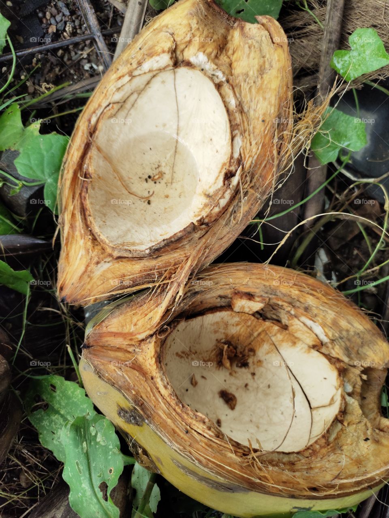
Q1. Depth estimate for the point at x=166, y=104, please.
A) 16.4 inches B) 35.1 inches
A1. A)

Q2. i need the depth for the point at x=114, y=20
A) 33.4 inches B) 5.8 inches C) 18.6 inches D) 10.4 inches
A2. C)

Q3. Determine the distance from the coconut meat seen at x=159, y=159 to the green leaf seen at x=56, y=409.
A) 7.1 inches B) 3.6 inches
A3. A)

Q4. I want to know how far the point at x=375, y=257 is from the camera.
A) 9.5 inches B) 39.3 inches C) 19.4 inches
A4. C)

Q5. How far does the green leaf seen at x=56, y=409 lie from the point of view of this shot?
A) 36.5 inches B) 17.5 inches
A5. B)

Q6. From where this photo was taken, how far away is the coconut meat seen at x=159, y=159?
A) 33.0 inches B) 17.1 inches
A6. B)

